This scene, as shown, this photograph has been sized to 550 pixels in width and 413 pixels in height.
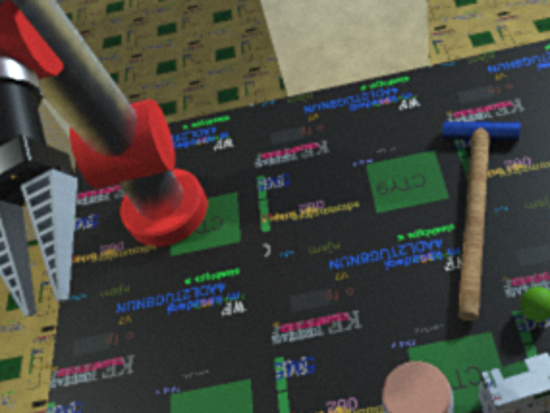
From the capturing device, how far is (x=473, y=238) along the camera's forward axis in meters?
0.805

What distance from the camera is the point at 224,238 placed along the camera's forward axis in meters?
0.932

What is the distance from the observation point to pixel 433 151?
0.939 m

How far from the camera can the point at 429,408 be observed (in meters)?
0.582

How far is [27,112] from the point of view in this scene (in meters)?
0.593

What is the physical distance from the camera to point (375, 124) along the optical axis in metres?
0.998

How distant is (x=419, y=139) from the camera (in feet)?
3.145

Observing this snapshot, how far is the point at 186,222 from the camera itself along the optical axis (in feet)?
3.042
